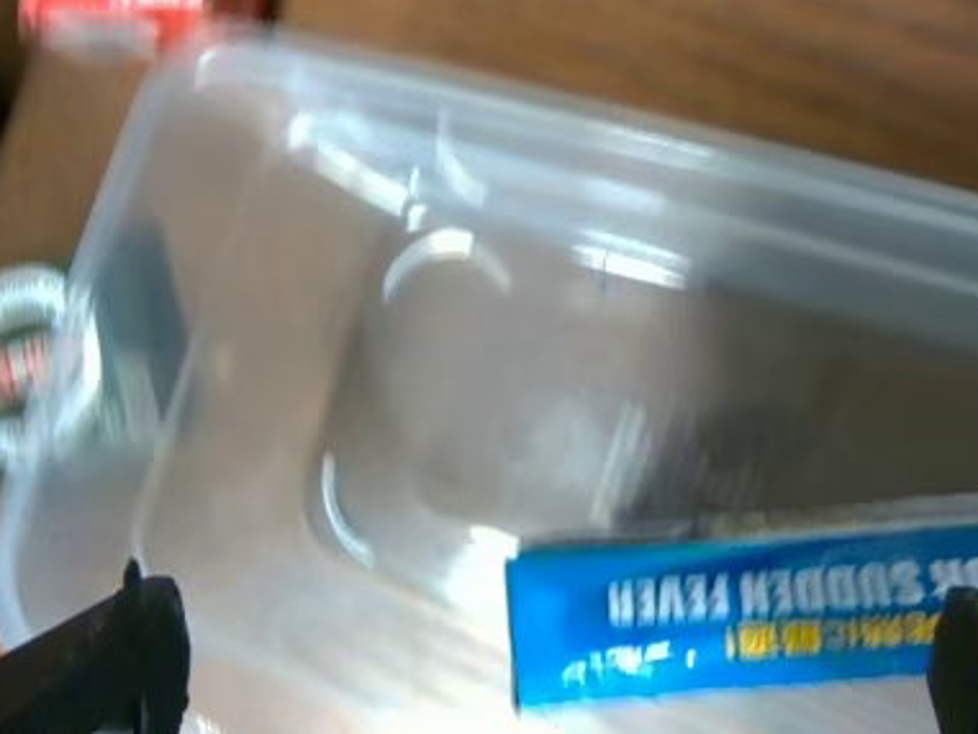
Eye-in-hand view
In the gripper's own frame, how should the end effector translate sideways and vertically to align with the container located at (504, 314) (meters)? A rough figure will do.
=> left: 0.02, down: 0.02
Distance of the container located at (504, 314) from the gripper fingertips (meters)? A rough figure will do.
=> 0.16
